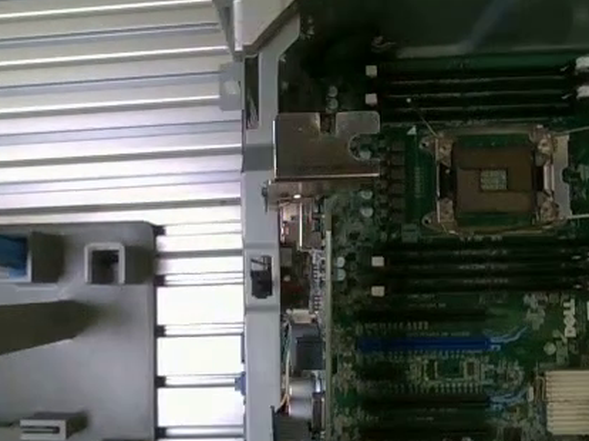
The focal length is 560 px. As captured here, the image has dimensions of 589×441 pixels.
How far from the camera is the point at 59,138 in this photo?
1.472 feet

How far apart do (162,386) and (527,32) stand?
362mm

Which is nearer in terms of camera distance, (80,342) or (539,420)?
(539,420)

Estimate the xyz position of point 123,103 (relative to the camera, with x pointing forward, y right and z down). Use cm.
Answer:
(45.0, -13.8, -9.4)

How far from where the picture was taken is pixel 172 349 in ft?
1.40

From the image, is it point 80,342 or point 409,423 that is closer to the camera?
point 409,423

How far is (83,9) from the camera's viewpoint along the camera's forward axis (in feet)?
1.50

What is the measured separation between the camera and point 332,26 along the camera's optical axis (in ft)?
1.21

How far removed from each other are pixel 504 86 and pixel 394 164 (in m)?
0.10

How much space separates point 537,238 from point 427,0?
183 millimetres

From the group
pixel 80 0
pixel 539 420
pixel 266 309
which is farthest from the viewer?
pixel 80 0

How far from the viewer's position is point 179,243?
1.433 ft

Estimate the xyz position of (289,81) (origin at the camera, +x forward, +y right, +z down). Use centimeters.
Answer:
(40.3, -0.4, -9.7)

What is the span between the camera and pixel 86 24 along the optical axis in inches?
17.98

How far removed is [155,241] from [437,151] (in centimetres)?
22.2

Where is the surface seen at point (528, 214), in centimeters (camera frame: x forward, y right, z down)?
(40.9, 16.5, -0.4)

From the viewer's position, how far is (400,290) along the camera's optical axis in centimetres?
40.5

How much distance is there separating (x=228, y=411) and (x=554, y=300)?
251mm

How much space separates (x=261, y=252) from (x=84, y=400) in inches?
9.74

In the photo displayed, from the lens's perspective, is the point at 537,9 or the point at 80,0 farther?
the point at 80,0

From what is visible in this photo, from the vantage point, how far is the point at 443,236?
409 millimetres

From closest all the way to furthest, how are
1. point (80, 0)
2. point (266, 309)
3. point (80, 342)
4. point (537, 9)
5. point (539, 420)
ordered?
point (266, 309) → point (537, 9) → point (539, 420) → point (80, 342) → point (80, 0)

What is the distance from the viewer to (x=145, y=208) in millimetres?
440
